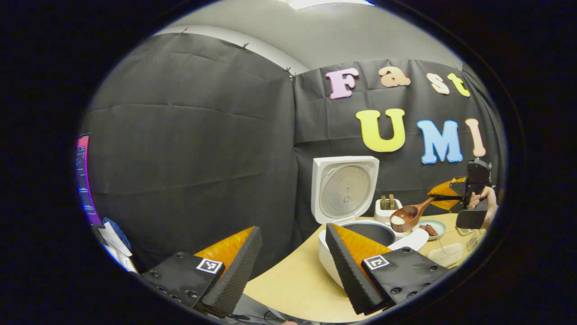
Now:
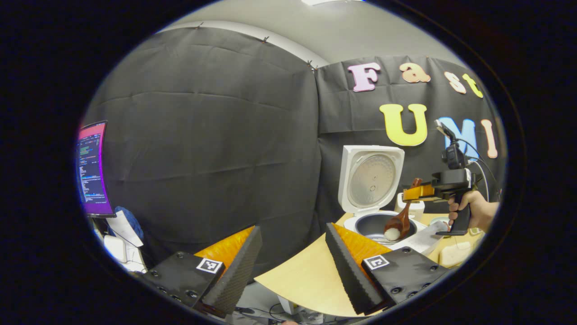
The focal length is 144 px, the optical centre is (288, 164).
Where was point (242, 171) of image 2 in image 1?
[217, 184]
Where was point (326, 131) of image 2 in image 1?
[302, 140]
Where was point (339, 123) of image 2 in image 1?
[315, 132]
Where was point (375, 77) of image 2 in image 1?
[352, 83]
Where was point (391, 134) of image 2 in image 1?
[368, 140]
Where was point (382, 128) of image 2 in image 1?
[358, 135]
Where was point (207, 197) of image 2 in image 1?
[185, 210]
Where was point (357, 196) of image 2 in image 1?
[331, 207]
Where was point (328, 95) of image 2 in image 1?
[305, 103]
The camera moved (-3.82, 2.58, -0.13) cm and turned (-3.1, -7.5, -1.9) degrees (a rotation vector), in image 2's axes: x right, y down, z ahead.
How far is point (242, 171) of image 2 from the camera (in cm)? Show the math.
Same point in image 1: (217, 184)
Lens distortion: too large to triangulate
Depth ~ 72.3 cm
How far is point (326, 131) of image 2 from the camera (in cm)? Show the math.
Same point in image 1: (302, 140)
Lens distortion: too large to triangulate
Depth ~ 113.8 cm
